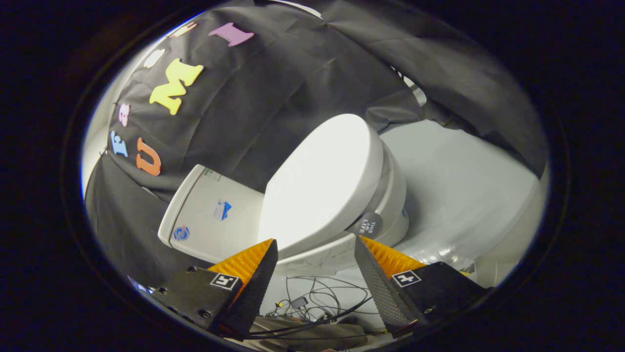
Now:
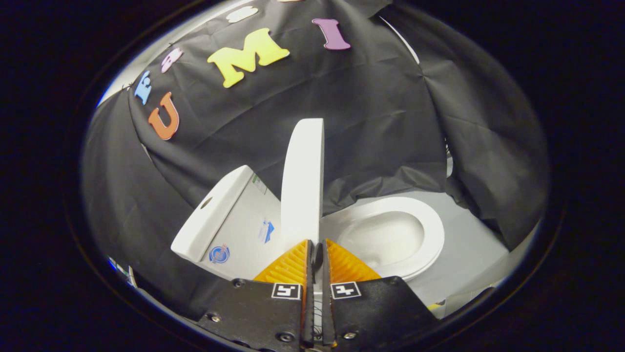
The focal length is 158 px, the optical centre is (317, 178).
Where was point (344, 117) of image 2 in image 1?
[283, 89]
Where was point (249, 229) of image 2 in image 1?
[204, 210]
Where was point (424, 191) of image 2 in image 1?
[403, 125]
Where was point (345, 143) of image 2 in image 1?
[295, 110]
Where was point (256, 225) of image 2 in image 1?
[211, 206]
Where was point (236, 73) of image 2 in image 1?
[174, 101]
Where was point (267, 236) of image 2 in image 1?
[224, 214]
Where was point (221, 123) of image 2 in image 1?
[187, 141]
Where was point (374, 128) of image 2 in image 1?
[315, 86]
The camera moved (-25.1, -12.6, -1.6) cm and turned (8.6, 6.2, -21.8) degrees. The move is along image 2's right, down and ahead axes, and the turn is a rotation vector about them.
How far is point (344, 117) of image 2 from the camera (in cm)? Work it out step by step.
Same point in image 1: (283, 89)
Lens distortion: too large to triangulate
Depth by eye ≈ 84.7 cm
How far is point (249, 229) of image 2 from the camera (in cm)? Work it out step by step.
Same point in image 1: (204, 210)
Lens distortion: too large to triangulate
Depth by eye ≈ 35.8 cm
